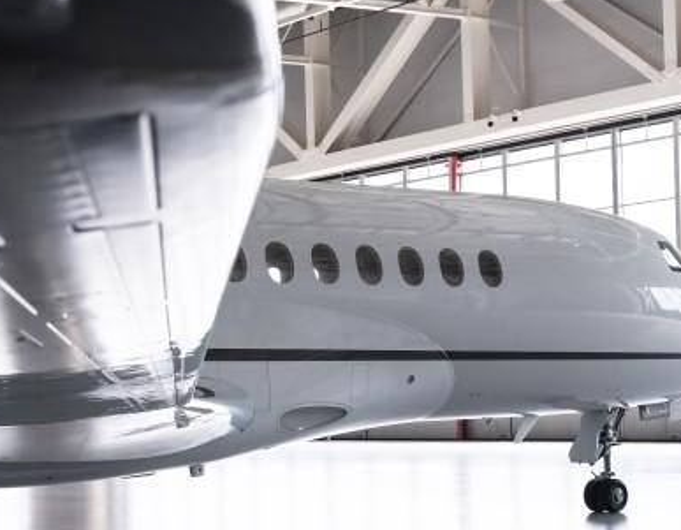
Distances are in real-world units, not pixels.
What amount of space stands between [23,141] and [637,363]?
11.5 meters

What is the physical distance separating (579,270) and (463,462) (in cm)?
1399

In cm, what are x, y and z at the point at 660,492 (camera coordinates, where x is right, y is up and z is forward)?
(355, -253, 1756)

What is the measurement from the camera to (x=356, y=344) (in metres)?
10.6

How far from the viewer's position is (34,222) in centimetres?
272

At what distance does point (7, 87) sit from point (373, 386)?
8.97 metres

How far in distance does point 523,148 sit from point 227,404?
26956mm

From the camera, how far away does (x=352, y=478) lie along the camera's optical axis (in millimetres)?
21927

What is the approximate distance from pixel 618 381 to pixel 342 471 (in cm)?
1144

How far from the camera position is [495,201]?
12.9 metres

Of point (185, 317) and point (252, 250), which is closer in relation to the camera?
point (185, 317)

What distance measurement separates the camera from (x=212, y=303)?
401 centimetres

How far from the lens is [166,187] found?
2508mm

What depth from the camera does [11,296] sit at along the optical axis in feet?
11.8

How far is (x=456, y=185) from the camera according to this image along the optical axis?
36107 millimetres

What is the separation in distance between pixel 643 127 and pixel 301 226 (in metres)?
23.9

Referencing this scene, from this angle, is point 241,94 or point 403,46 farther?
point 403,46

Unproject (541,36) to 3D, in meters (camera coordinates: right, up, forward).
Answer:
(4.36, 5.01, 33.81)

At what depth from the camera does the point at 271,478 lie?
2279 cm

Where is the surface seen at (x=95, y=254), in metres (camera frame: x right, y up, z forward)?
(-0.50, 0.02, 3.07)

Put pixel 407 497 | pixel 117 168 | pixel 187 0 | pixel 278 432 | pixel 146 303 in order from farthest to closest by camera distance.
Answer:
pixel 407 497 → pixel 278 432 → pixel 146 303 → pixel 117 168 → pixel 187 0

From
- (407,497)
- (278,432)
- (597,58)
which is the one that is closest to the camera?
(278,432)

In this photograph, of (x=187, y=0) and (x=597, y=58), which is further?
(x=597, y=58)
